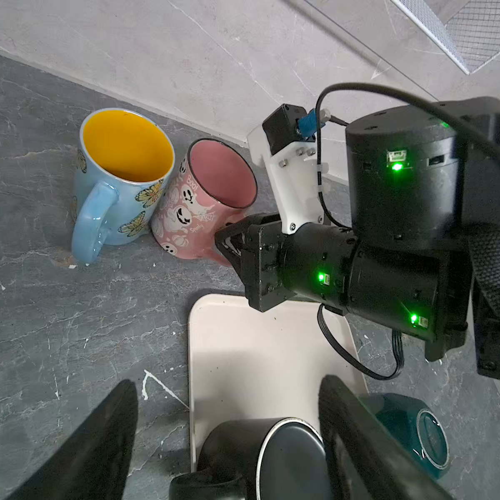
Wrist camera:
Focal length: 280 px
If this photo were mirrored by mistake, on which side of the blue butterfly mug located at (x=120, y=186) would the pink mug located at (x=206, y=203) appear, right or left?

Left

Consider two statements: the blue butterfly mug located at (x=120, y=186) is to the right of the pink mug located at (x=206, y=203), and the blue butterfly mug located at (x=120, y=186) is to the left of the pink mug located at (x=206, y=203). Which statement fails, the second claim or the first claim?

The first claim

